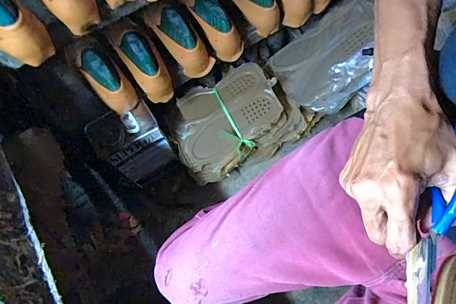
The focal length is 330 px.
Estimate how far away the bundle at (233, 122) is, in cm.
92.4
